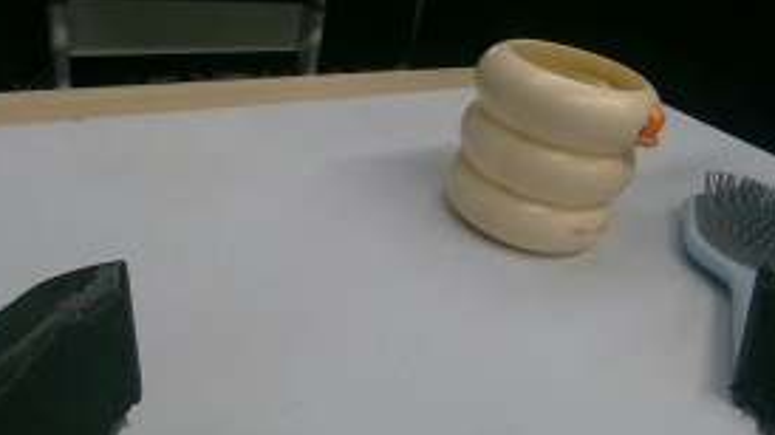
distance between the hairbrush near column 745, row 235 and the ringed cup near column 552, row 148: 6.2 inches
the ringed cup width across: 3.7 inches
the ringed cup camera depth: 12.5 inches
